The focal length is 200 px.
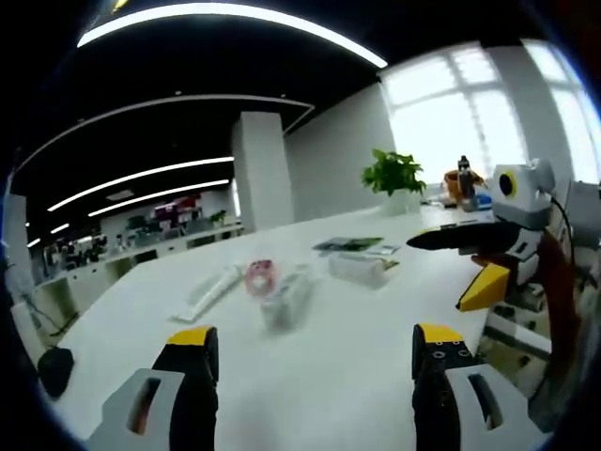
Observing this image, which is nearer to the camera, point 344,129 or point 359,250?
point 359,250

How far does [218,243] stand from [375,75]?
2967mm

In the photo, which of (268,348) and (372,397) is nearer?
(372,397)

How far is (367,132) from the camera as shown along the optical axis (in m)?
2.50

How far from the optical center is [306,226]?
1.03 m

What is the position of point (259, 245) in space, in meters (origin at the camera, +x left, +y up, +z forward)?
(0.182, -0.029, 0.700)

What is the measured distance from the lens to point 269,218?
2.99m

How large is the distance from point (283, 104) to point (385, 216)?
296.5 centimetres

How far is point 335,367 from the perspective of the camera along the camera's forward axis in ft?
0.40

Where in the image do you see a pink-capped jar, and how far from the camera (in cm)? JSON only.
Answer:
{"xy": [259, 277], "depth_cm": 27.2}

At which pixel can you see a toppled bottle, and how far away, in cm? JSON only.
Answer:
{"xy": [285, 299], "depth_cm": 19.2}

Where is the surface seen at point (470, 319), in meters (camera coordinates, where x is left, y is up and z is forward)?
(-0.145, -0.075, 0.126)

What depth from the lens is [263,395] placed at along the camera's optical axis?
10.2cm

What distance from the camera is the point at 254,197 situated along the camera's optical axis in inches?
112.29

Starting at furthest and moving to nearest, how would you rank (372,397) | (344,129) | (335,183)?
1. (335,183)
2. (344,129)
3. (372,397)

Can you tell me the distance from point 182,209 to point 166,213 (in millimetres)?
451

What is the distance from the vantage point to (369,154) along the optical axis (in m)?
2.59

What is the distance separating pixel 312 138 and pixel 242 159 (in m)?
1.42

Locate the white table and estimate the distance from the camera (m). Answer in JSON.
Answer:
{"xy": [357, 349], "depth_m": 0.139}

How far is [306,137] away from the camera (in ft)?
11.76
